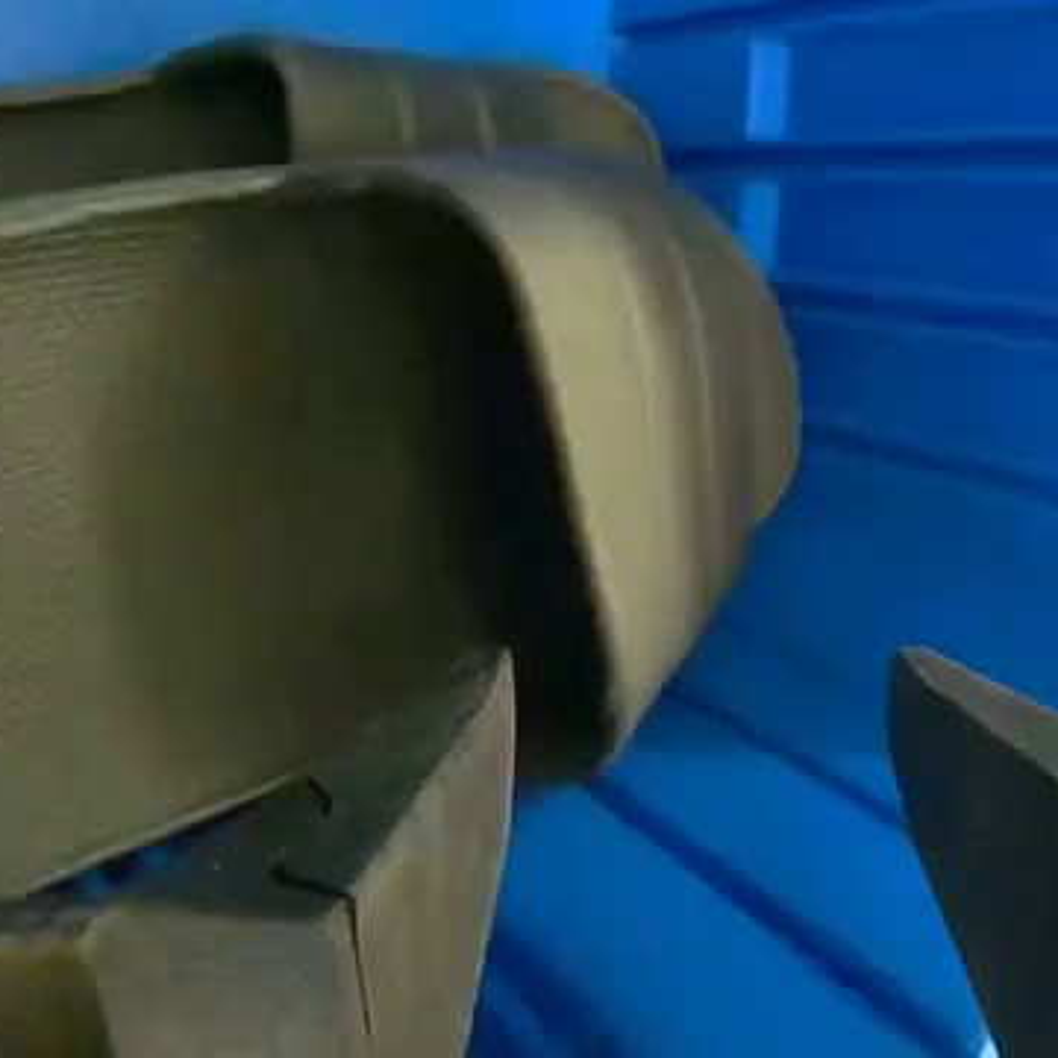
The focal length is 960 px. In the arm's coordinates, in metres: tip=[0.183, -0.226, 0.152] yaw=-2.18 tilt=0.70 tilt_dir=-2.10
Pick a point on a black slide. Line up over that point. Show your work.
Black slide: pixel (257, 101)
Spot straight below the gripper: (470, 559)
Error right in the image ≈ -0.008 m
Error up in the image ≈ 0.070 m
Image right, in the arm's axes = (cos(yaw), sin(yaw)) = (cos(-2.18), sin(-2.18)) = (-0.572, -0.820)
Image up, in the arm's axes = (-sin(yaw), cos(yaw)) = (0.820, -0.572)
Move = error right × image right + error up × image up = -0.008 × (-0.572, -0.820) + 0.070 × (0.820, -0.572) = (0.062, -0.033) m
Goal = tip + move = (0.183, -0.226) + (0.062, -0.033) = (0.245, -0.259) m
Distance to move = √(0.062² + (-0.033)²) = 0.070 m
Lined up before moving (within 0.02 m)? 0.070 ≥ 0.02, so no
